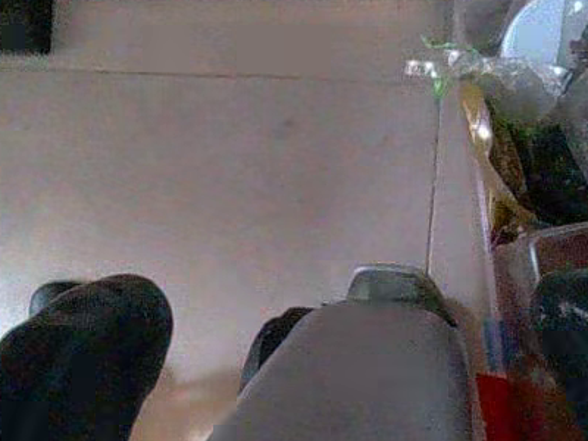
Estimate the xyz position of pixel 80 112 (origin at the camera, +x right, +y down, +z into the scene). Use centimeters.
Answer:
(-22.0, -11.2, 63.2)

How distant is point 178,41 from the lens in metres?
0.613

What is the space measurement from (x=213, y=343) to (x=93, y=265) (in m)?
0.149

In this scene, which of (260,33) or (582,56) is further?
(260,33)

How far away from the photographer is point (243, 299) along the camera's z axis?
1.951ft

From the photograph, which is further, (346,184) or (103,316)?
(346,184)

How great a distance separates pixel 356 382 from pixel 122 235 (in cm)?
51.3

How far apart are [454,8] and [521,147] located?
0.606 ft

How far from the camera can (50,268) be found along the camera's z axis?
629 millimetres

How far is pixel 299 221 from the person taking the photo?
58.8cm

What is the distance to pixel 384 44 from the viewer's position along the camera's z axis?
0.566 metres

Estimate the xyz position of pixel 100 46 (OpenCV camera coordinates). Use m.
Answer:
(-0.198, -0.179, 0.628)

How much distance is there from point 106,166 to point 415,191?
315mm

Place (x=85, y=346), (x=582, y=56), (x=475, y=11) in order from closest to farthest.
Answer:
(x=85, y=346)
(x=582, y=56)
(x=475, y=11)

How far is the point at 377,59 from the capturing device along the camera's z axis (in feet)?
1.871

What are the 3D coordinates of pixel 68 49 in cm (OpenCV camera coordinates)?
(-23.3, -17.8, 63.5)

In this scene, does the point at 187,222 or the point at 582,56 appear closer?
the point at 582,56

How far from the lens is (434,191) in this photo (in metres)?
0.563

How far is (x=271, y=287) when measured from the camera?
23.25 inches

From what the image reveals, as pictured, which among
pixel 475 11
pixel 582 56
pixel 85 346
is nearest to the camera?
pixel 85 346

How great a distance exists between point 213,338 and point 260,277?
0.255 ft

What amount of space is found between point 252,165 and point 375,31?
17.6cm

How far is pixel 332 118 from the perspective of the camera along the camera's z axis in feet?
1.916
